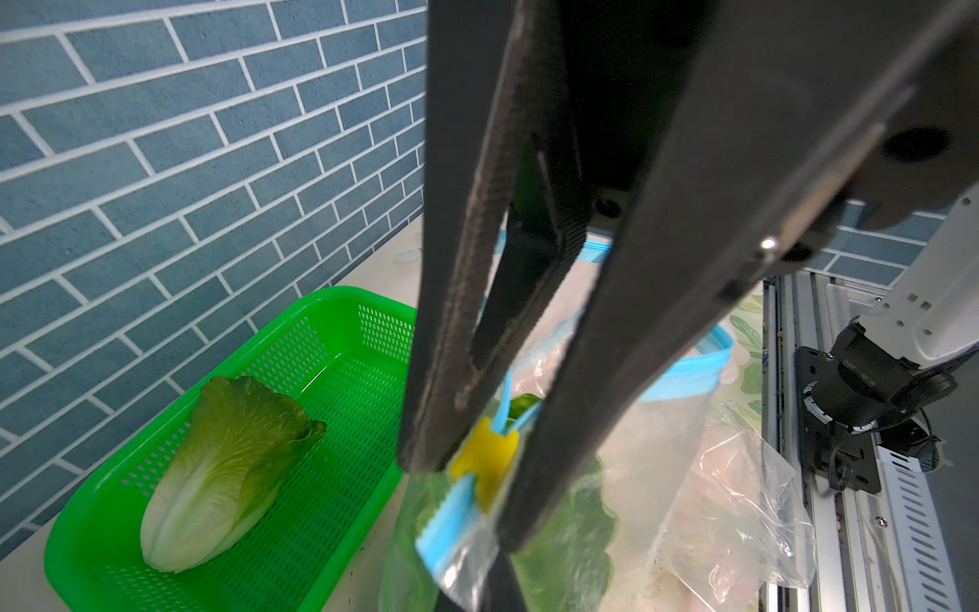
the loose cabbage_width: 10.3 cm
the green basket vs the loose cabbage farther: the green basket
